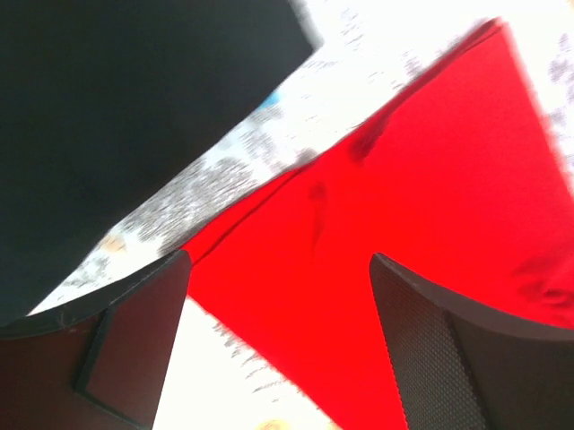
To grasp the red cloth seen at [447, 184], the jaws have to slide right.
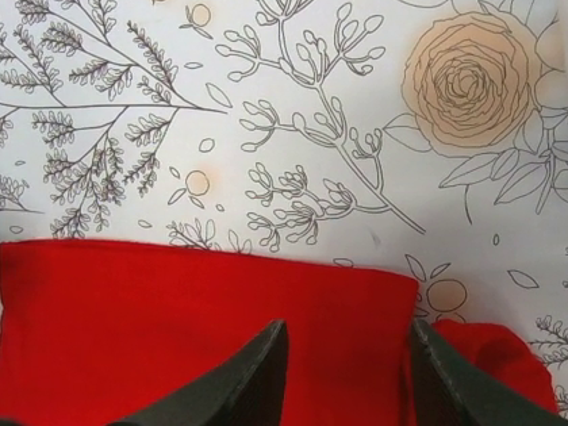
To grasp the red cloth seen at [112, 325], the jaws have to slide left.
